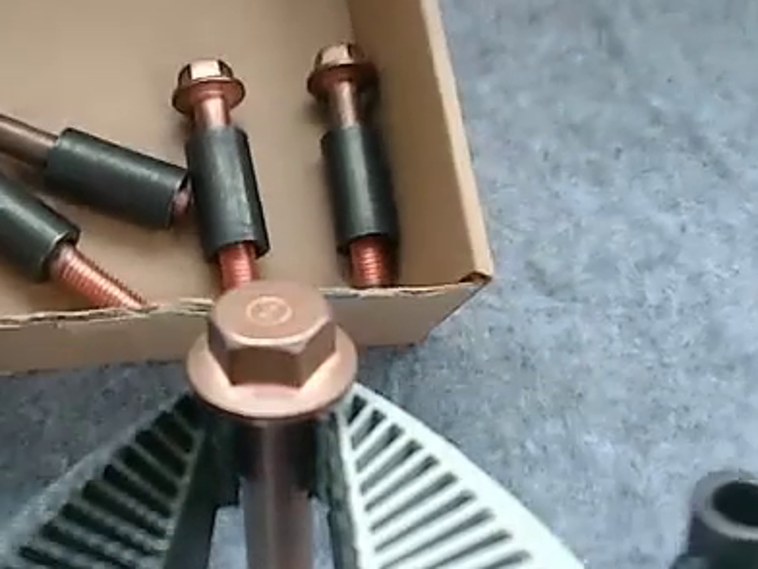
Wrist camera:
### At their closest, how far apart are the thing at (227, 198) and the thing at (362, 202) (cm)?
2 centimeters

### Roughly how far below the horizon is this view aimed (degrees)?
64 deg

